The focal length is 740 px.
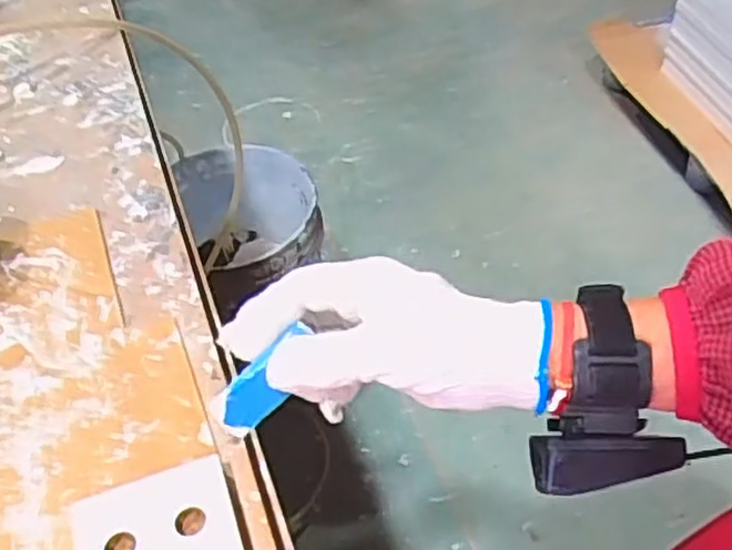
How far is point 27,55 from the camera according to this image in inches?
27.13

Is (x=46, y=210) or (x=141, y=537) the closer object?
(x=141, y=537)

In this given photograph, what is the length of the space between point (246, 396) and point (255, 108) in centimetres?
166.3

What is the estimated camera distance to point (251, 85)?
197.6 centimetres

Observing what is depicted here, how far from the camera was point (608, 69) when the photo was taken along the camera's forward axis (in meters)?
1.89

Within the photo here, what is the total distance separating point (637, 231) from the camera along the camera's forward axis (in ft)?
5.15

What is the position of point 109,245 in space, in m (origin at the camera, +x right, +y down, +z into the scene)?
(-0.175, -0.020, 0.507)

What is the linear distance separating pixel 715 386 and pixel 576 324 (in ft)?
0.21

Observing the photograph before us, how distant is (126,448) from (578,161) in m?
1.54

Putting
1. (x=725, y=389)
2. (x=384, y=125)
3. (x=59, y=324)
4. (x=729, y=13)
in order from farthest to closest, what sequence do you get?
(x=384, y=125) → (x=729, y=13) → (x=59, y=324) → (x=725, y=389)

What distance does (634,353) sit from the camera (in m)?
0.34

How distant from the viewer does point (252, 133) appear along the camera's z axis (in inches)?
75.08

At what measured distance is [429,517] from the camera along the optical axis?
119.0cm

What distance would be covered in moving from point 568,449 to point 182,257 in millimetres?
273

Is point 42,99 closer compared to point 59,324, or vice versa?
point 59,324

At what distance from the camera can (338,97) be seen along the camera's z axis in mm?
1963

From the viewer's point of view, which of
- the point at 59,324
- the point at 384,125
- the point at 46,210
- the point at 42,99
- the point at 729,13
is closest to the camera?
the point at 59,324

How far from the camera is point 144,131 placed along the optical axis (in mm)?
592

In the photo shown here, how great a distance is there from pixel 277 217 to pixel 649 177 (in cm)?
87.6

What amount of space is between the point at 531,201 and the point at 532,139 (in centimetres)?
22.5

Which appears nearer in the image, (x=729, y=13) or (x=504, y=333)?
(x=504, y=333)

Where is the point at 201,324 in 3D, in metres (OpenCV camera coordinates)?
(-0.100, 0.030, 0.456)

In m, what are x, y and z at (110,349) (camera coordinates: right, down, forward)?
(-0.150, 0.044, 0.439)
